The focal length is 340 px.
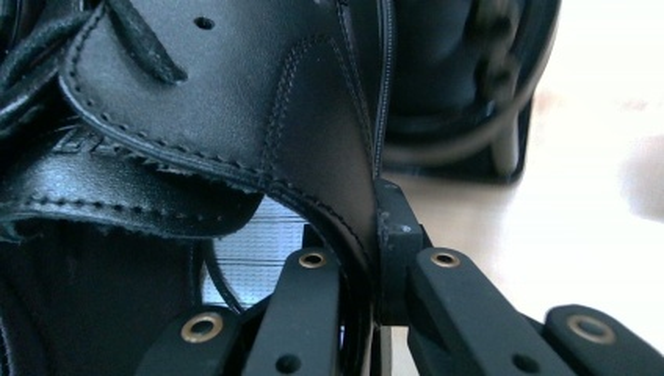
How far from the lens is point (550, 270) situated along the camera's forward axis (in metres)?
0.206

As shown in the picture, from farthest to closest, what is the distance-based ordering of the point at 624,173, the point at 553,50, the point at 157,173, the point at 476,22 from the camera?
the point at 553,50, the point at 624,173, the point at 476,22, the point at 157,173

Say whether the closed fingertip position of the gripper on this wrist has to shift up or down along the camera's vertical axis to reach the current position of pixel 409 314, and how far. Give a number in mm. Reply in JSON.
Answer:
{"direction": "down", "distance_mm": 22}

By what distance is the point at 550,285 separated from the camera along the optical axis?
204mm

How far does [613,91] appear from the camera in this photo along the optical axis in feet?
0.715

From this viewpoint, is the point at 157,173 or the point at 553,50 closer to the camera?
the point at 157,173

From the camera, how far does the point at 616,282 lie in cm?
19.0

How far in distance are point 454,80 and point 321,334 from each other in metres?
0.140

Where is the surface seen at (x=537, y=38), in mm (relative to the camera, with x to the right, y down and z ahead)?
(82, -59, 134)

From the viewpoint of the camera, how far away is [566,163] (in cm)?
21.9

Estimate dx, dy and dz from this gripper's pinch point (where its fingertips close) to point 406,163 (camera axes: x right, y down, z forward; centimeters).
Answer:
(2.9, -1.9, 5.9)

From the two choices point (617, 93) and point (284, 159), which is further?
point (617, 93)

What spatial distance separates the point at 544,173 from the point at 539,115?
0.043 m

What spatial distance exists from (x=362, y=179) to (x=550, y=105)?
0.216m

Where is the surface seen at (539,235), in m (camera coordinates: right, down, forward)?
(0.132, 0.031, 0.214)

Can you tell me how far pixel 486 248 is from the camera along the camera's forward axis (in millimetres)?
226

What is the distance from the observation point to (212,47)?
0.070 m

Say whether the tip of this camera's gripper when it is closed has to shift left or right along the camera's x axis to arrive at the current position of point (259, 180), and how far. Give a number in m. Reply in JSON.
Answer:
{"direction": "left", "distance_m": 0.022}

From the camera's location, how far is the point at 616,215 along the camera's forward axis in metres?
0.199

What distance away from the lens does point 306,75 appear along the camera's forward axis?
0.076 metres

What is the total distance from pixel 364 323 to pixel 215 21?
0.241 feet

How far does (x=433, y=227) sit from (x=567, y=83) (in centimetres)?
13.5

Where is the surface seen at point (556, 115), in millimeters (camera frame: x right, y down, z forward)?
(153, -49, 230)

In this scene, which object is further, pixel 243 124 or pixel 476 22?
pixel 476 22

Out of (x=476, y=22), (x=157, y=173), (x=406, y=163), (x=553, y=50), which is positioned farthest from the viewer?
(x=553, y=50)

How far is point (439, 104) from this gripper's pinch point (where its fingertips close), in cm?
7.8
